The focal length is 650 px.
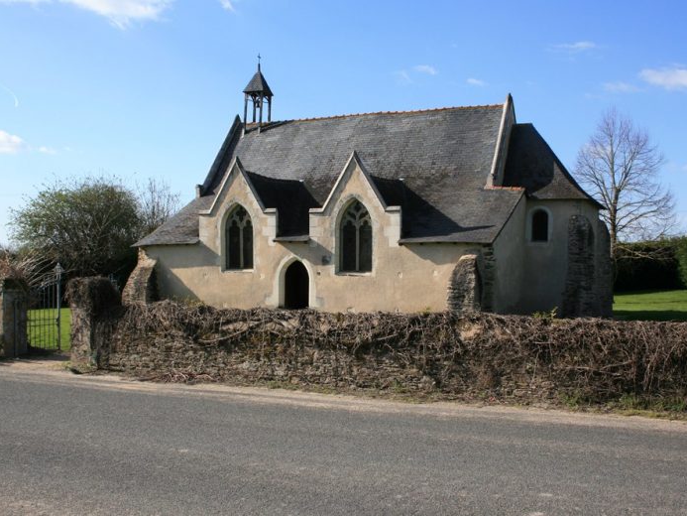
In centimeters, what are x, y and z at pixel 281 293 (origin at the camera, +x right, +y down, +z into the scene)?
(-218, 123, 2262)

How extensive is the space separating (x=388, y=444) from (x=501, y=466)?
1.61m

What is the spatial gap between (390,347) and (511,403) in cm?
237

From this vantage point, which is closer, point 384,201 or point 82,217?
point 384,201

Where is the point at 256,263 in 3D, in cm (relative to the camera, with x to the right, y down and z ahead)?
(-309, 19, 2298)

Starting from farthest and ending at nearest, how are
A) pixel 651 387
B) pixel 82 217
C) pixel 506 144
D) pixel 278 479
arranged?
pixel 82 217 → pixel 506 144 → pixel 651 387 → pixel 278 479

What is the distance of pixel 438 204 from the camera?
2173 centimetres

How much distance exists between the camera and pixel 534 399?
35.9ft

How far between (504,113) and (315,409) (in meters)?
16.5

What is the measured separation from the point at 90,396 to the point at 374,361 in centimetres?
515

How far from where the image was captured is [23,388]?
12.6 meters

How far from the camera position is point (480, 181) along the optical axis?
2229 cm

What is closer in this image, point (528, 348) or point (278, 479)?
point (278, 479)

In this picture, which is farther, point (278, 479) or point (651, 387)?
point (651, 387)

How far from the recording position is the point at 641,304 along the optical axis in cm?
3280

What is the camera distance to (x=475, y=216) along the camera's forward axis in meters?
20.5

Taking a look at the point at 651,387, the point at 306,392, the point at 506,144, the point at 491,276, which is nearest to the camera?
the point at 651,387

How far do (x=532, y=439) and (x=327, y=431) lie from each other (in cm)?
278

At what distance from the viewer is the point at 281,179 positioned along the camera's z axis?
2543 centimetres

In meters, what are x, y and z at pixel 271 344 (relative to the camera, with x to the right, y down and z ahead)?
(-1.45, 1.74, 12.99)

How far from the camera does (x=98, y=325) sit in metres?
15.0

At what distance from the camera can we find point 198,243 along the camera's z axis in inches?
937

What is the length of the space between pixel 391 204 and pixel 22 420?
14.0 m
